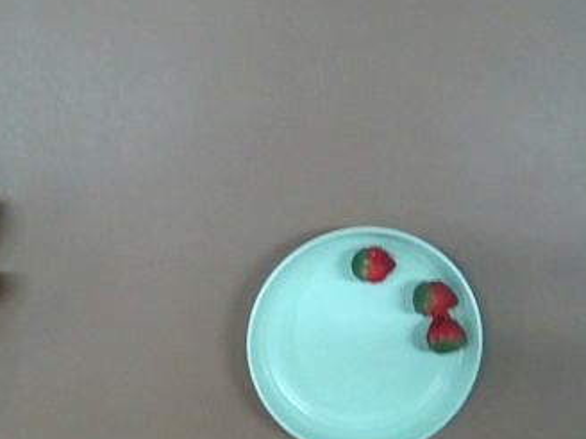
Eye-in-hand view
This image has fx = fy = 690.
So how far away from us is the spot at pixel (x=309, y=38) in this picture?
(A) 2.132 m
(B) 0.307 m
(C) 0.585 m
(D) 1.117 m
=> C
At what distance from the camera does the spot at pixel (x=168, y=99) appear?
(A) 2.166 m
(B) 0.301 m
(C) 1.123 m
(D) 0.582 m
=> D
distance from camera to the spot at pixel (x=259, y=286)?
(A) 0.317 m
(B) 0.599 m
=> B
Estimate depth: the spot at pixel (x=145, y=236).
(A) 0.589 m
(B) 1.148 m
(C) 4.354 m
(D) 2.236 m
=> A
